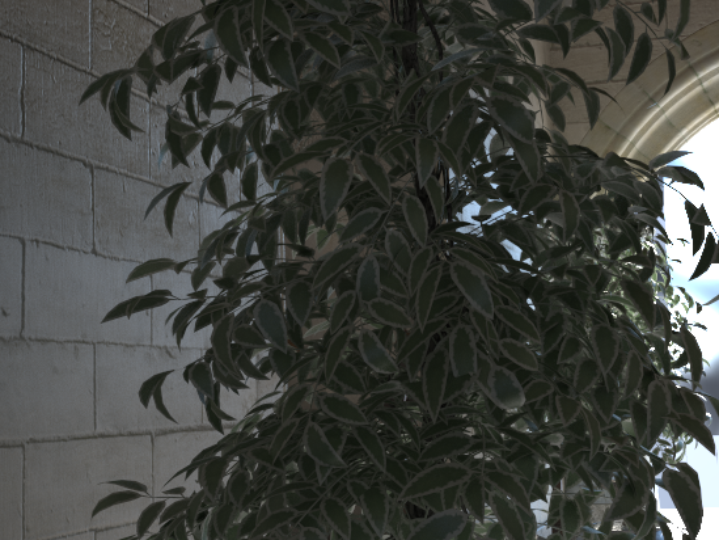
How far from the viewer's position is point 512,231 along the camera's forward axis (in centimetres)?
142

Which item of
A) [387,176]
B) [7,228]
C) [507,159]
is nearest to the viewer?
[387,176]

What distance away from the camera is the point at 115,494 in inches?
55.7

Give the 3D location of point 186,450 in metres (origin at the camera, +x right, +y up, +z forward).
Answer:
(-0.29, -0.31, 2.03)

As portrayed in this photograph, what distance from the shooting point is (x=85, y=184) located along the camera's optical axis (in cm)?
179

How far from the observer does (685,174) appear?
1.29 metres

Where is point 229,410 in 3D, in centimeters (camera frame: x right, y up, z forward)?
(-24, -26, 219)

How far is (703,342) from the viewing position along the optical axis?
7.15m

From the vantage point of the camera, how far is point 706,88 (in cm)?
561

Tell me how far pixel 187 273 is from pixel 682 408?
107 cm

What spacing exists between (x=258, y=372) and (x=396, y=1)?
471 millimetres

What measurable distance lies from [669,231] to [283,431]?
256 inches

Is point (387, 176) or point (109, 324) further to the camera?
point (109, 324)

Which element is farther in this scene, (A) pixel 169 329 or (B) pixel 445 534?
(A) pixel 169 329

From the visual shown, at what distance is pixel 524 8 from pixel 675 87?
4.38 meters

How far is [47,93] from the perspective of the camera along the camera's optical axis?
1.72 metres

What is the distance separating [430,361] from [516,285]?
194 mm

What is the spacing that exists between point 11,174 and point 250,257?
42cm

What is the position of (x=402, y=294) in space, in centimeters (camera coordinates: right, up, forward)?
(4, -2, 113)

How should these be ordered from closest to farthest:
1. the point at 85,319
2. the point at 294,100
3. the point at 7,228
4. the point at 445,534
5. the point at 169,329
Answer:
the point at 445,534
the point at 294,100
the point at 7,228
the point at 85,319
the point at 169,329

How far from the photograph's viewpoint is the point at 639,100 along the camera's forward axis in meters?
5.58

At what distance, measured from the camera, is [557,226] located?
1.55 metres
